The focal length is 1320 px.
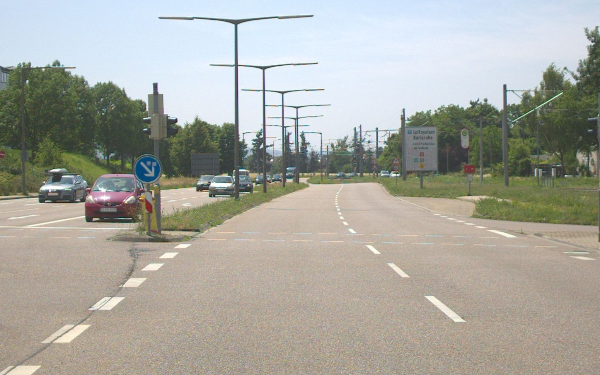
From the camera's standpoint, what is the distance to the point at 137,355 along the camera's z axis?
11.2 meters

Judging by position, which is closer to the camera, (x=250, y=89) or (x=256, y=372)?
(x=256, y=372)

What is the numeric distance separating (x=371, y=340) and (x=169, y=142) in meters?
21.3

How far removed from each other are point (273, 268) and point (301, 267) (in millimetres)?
650

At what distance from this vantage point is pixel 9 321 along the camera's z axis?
13.8m

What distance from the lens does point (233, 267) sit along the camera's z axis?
2154 centimetres

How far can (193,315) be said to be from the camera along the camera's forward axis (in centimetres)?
1434

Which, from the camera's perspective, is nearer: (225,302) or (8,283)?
(225,302)

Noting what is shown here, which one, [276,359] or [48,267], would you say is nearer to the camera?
[276,359]

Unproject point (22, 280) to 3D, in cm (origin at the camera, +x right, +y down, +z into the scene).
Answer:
(-392, 131, 1875)

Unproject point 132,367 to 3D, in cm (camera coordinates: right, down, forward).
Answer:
(-133, 142, 1050)

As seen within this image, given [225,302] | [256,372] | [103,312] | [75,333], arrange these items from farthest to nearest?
[225,302], [103,312], [75,333], [256,372]

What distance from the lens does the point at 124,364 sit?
1066 cm

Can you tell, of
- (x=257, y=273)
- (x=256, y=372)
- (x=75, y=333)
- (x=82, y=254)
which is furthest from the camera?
(x=82, y=254)

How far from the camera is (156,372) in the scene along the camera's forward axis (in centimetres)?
1013

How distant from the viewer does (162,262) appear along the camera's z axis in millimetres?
22537

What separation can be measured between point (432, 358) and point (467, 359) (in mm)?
326

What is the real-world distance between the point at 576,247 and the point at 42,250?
1133 centimetres

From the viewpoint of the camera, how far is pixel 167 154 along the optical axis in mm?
32987

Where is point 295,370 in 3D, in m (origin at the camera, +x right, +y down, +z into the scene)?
(-0.03, 1.43, 10.37)

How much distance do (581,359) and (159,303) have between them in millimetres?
6170

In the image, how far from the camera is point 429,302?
15.9 m

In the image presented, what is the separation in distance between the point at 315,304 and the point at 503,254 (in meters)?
11.1
